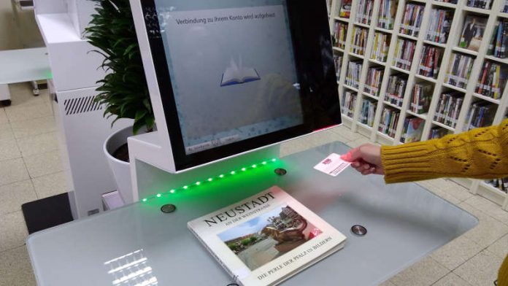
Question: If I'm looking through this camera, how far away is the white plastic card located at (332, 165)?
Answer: Estimated at 136.6 cm.

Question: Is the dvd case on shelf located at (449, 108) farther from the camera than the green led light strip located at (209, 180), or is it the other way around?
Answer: Looks like the dvd case on shelf.

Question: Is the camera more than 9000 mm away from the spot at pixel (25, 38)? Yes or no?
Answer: No

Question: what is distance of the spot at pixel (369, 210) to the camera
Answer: 128.2 cm from the camera.

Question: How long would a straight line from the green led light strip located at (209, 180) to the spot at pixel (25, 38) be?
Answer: Roughly 305.9 cm in a straight line.

